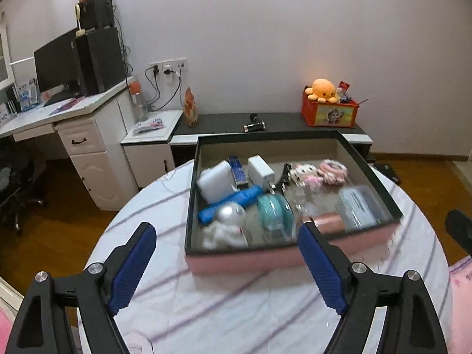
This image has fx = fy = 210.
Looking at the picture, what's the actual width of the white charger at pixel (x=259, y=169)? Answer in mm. 38 mm
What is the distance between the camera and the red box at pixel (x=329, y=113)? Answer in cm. 110.9 cm
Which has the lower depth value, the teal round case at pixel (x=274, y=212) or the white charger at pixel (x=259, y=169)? The teal round case
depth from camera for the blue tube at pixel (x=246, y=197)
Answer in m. 0.308 m
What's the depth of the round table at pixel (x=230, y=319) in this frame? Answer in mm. 184 mm
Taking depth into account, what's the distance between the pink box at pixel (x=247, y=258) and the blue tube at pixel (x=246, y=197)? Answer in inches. 4.6 in
